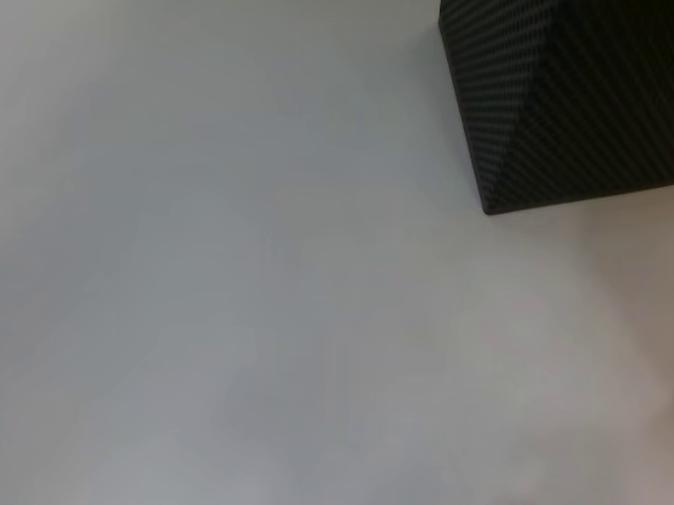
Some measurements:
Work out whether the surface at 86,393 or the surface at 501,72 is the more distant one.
surface at 86,393

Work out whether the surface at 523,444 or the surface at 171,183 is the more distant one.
surface at 171,183

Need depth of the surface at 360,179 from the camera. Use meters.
0.229

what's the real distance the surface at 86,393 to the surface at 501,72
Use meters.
0.144

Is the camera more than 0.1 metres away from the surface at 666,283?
Yes

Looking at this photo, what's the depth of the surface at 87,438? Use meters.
0.210

